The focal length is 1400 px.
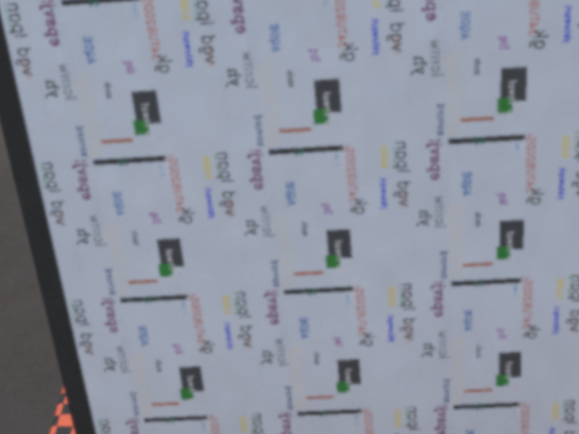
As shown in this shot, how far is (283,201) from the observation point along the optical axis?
0.500 m

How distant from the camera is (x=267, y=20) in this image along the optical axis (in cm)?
46.0

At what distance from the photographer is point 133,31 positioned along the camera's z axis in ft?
1.519

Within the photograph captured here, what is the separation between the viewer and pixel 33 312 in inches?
93.24
